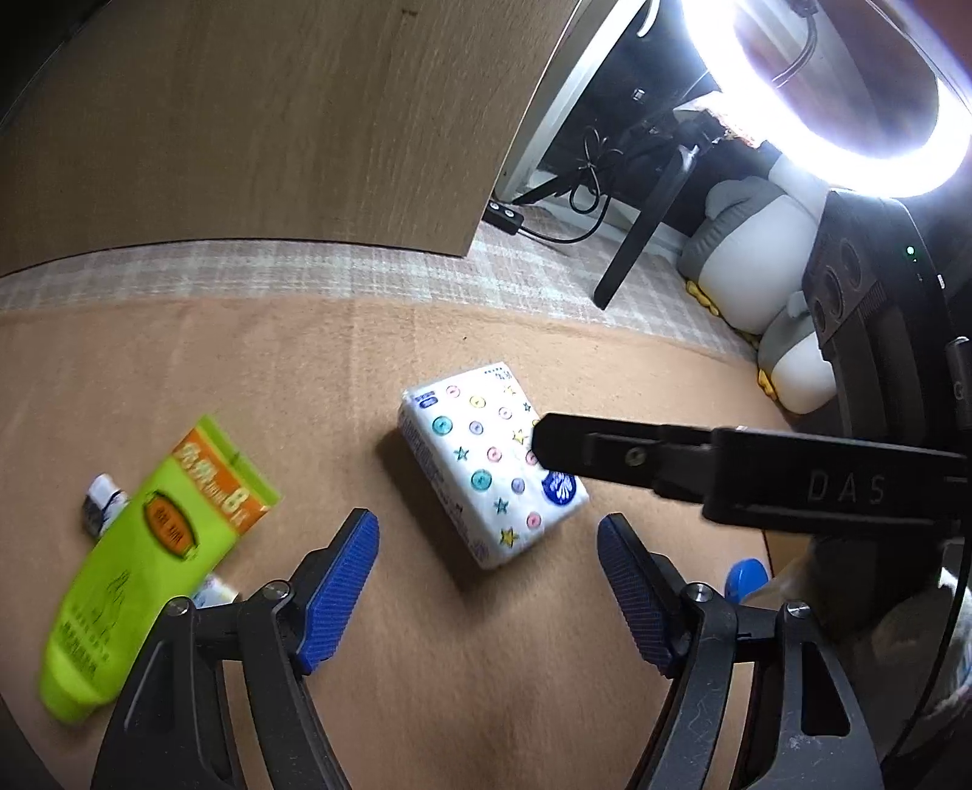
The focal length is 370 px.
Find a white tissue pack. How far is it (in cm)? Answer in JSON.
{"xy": [492, 465], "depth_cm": 14.3}
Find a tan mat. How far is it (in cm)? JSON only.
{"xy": [243, 377], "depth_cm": 14.6}
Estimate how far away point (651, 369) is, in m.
0.268
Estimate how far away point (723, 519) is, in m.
0.065
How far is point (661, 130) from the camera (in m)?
0.222
